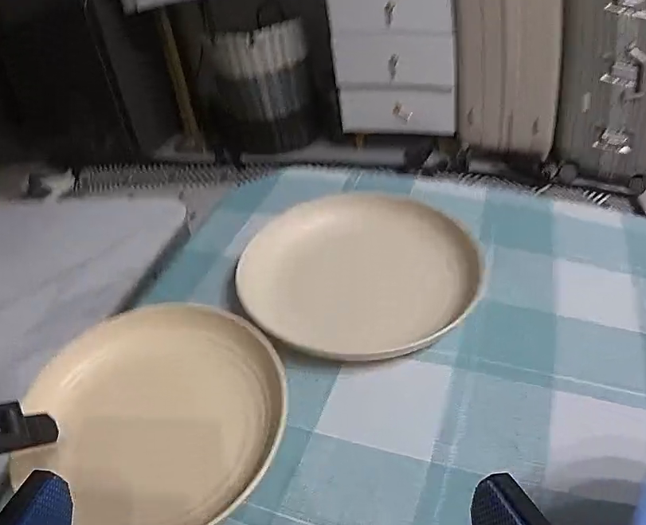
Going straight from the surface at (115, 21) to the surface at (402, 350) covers 157 cm.
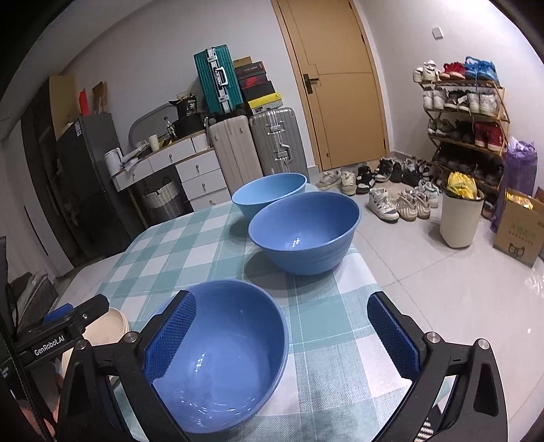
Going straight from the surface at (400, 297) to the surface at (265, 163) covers 127 cm.
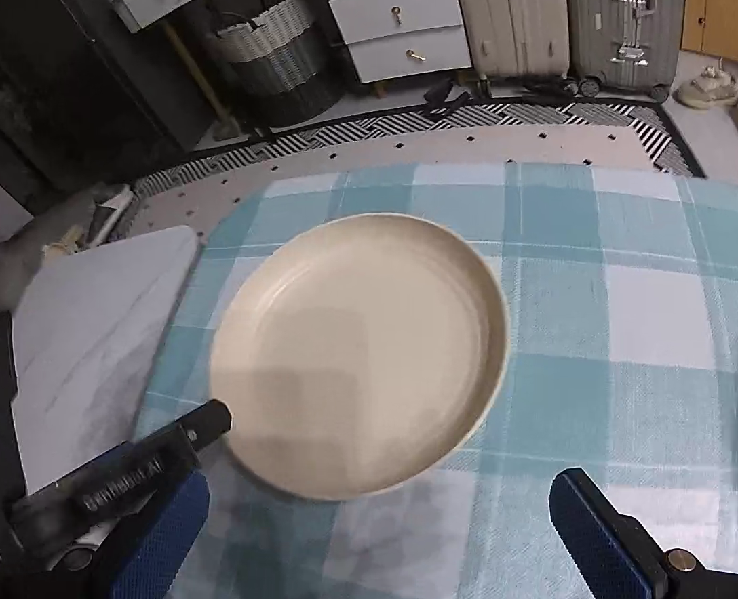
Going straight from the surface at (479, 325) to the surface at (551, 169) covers 16 cm.
